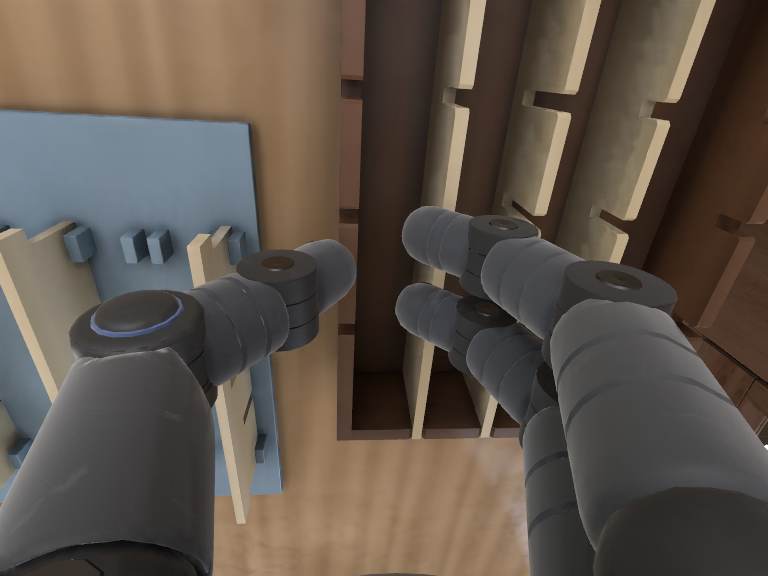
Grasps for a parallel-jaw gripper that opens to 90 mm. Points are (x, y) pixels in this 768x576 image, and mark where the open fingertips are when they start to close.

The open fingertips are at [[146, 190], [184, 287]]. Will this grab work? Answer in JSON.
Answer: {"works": true}

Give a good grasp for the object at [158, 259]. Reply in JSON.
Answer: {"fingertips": [[153, 198], [177, 281]]}

